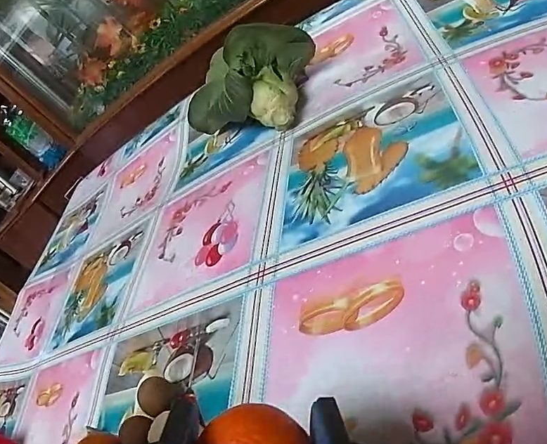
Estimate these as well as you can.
Query: what is distance between pixel [84, 23] and pixel [503, 370]
In centimeters, please. No need to be exact.
Result: 144 cm
Query: Which has more distance from the camera: pixel [532, 34] or pixel [137, 234]?
Result: pixel [137, 234]
Query: Would you say pixel [503, 370] or pixel [386, 142] is farther from the camera?
Result: pixel [386, 142]
Query: Estimate how far from the lens pixel [301, 228] is. In centimeters, please. No need to be exact.
Result: 26 cm
Query: depth of pixel [542, 352]
In centimeters, please. No need to be exact.
Result: 13 cm
Query: how far is it pixel [542, 352] to pixel [532, 34]
In centimeters, please. No need to be exact.
Result: 24 cm
Query: Camera distance of pixel [84, 23], in centimeters? No need to be exact.
Result: 119 cm
Query: Please give distance of pixel [386, 142] from pixel [137, 234]. In centimeters, please. No need to be exact.
Result: 26 cm
